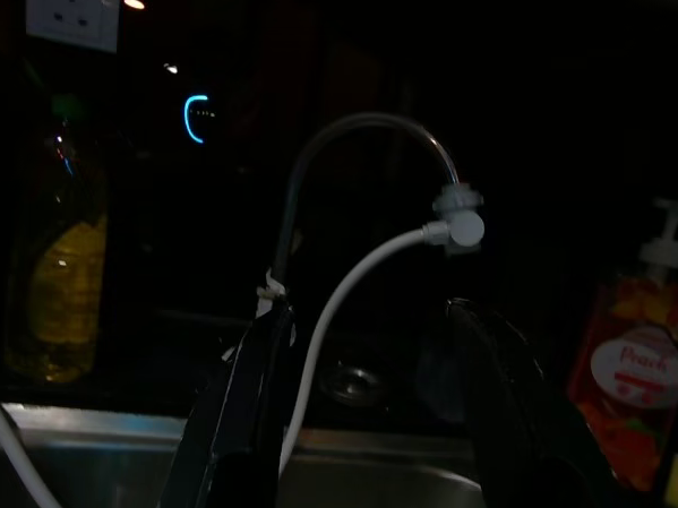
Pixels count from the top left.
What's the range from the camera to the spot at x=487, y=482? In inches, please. around 3 in
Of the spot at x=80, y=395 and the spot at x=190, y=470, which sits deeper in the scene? the spot at x=80, y=395
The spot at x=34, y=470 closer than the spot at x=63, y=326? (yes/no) yes
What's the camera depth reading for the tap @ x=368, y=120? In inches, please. around 16 in
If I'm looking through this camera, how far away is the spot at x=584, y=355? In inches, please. around 17 in
